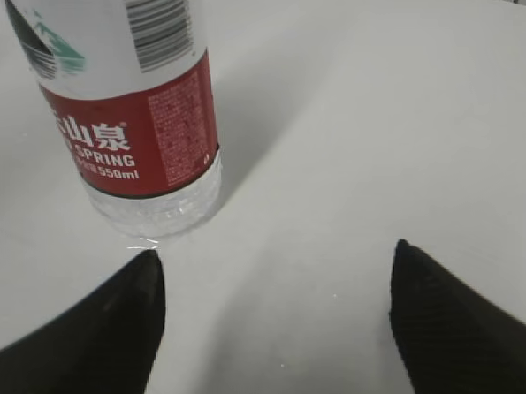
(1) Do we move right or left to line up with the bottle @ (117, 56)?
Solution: left
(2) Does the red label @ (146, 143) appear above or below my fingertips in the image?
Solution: above
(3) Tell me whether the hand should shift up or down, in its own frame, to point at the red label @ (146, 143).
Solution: up
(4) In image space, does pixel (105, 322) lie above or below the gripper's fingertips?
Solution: below
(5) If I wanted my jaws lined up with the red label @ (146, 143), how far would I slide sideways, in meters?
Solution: left: 0.048 m
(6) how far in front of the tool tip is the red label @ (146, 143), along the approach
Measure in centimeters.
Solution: 5.4 cm
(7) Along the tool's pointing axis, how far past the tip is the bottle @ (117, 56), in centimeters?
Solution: 4.1 cm
